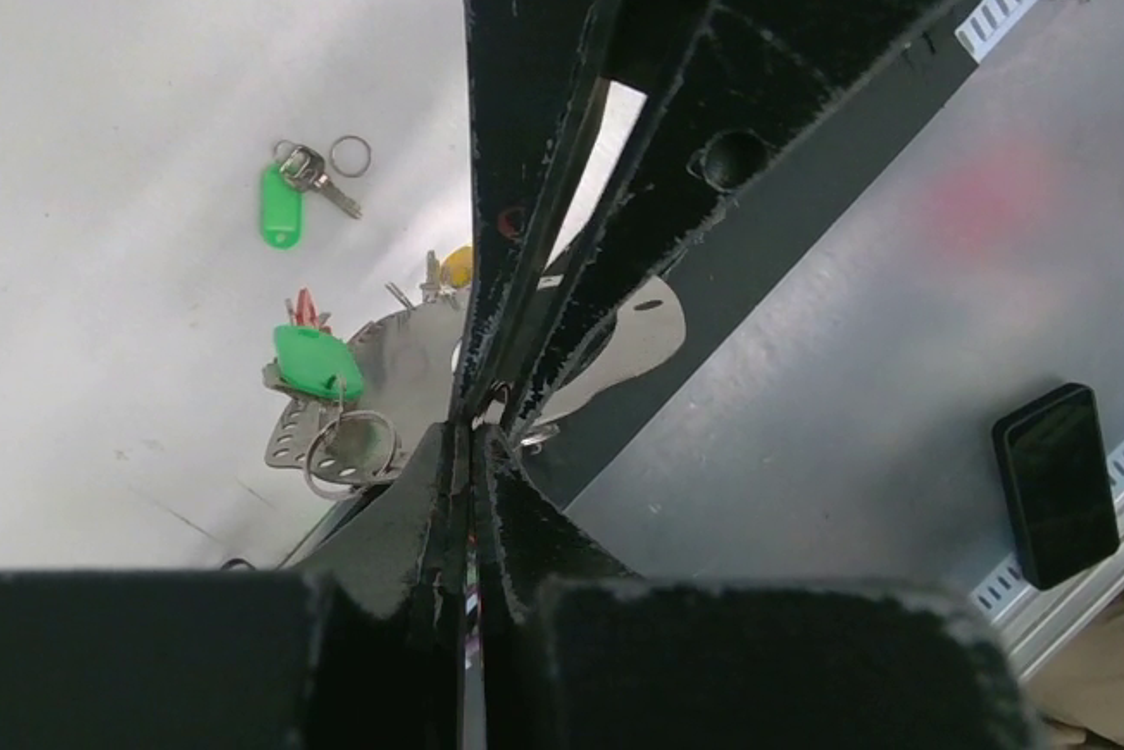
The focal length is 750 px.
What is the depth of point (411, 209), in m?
0.446
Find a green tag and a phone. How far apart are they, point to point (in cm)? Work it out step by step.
Green tag: at (280, 223), depth ≈ 42.9 cm
Phone: at (1047, 435), depth ≈ 56.7 cm
Difference across the image ≈ 56.6 cm
Depth difference = 56.7 − 42.9 = 13.8 cm
Total distance = √(difference across the image² + depth difference²) = √(56.6² + 13.8²) = 58.3 cm
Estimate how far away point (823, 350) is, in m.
0.523
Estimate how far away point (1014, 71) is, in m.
0.492
